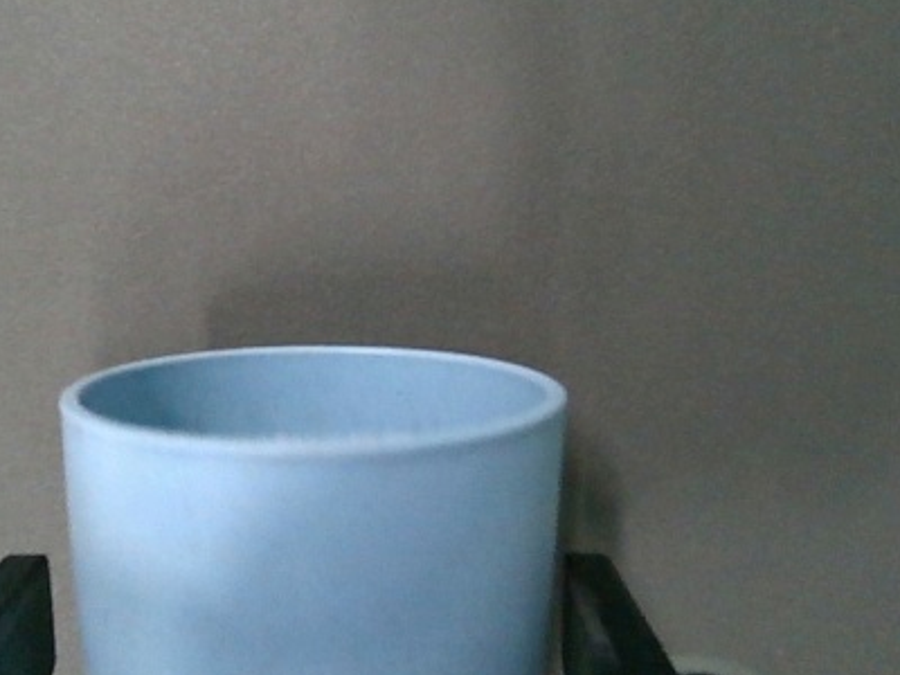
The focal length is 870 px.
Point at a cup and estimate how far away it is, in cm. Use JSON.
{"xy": [313, 527], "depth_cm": 11.7}
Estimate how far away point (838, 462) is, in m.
0.168
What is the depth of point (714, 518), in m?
0.170
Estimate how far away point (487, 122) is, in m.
0.177
